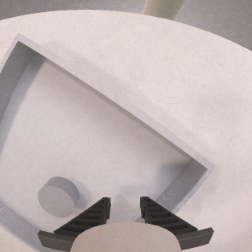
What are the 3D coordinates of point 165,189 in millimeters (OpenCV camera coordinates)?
(48, 75, 173)

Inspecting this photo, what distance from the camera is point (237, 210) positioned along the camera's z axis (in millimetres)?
192

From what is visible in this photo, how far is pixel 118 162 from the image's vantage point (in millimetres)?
165

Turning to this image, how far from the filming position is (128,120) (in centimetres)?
15.9

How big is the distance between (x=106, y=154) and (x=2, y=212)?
19.1cm

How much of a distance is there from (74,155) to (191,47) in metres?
0.180

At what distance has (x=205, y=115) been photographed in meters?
0.164

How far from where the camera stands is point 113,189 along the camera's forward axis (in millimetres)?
170

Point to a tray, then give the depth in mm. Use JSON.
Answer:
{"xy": [71, 144], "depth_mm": 161}

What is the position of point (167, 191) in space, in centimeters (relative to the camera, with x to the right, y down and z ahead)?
(4.9, 7.6, 16.8)

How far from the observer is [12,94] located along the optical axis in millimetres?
149

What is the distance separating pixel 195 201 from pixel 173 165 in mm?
74

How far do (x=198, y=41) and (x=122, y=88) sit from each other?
0.108m

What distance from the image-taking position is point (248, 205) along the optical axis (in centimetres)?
19.3

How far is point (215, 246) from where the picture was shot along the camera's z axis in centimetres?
20.5

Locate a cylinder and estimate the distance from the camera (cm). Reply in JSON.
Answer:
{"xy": [59, 196], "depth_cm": 14.5}
